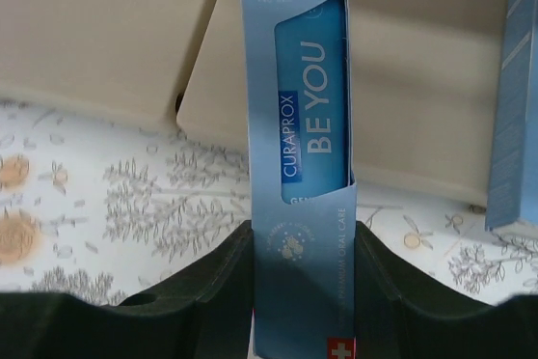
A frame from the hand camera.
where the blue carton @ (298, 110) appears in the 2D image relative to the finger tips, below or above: above
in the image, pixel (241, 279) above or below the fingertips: below
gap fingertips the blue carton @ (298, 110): 4.8 cm
